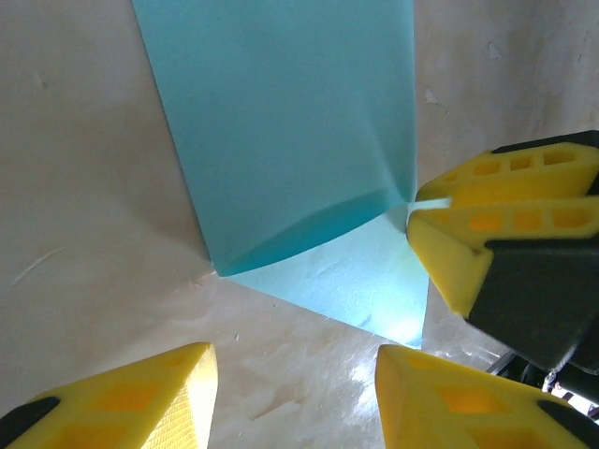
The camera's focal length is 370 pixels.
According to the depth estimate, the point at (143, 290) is ten centimetres from the camera.
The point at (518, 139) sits twenty-one centimetres from the camera.
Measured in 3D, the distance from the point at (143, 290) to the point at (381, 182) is ten centimetres.
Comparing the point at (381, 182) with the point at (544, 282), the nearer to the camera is the point at (544, 282).
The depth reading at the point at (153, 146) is nine centimetres.
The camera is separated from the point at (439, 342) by twenty-two centimetres.
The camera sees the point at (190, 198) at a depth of ten centimetres.
